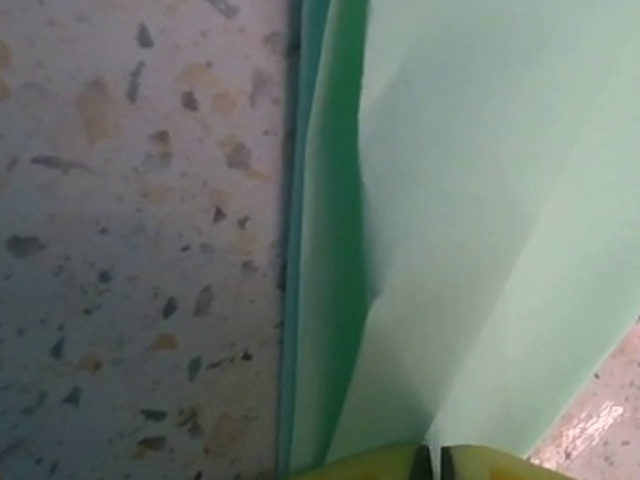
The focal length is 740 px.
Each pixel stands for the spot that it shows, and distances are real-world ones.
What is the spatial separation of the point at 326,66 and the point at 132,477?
0.151 feet

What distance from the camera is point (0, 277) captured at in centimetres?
6.8

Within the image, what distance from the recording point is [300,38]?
7.4cm

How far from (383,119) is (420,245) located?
0.62 inches

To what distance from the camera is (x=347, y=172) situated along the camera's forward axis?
3.14 inches

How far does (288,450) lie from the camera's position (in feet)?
0.277

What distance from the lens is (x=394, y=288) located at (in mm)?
86

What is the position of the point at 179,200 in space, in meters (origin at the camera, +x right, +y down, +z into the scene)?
(-0.013, -0.004, 0.073)

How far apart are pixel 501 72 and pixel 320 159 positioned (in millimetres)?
25

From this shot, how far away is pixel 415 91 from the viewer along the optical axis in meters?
0.080

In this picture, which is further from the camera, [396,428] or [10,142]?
[396,428]

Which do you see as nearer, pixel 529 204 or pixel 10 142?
pixel 10 142

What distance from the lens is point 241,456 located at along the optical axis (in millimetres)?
82

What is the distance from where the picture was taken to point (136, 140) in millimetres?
70

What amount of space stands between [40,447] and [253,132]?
3.6cm

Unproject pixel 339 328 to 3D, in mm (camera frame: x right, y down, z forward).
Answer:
(2, 10, 84)

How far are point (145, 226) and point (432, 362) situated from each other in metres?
0.039

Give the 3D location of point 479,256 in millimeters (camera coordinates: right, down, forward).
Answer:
(20, 2, 89)

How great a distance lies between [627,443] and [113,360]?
8.1cm

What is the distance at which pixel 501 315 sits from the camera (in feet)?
0.306
